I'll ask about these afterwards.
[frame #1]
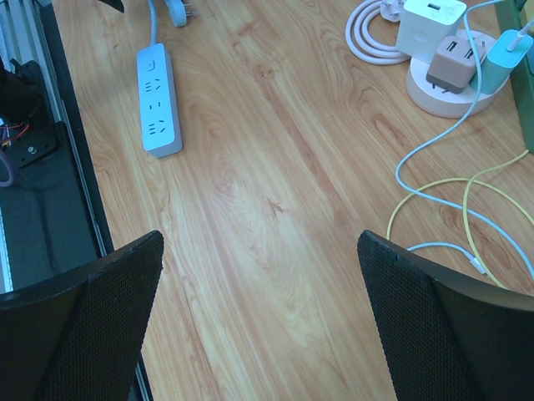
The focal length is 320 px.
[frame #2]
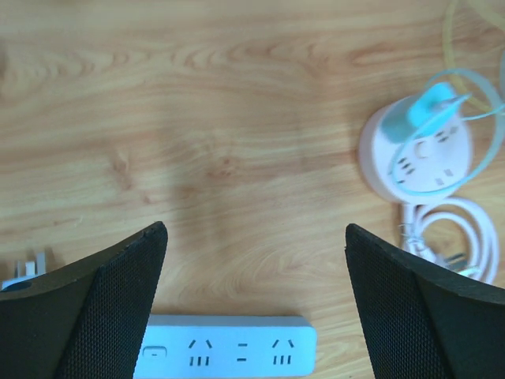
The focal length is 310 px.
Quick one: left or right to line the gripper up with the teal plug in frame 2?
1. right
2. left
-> 1.
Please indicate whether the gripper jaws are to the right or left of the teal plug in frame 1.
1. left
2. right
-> 1.
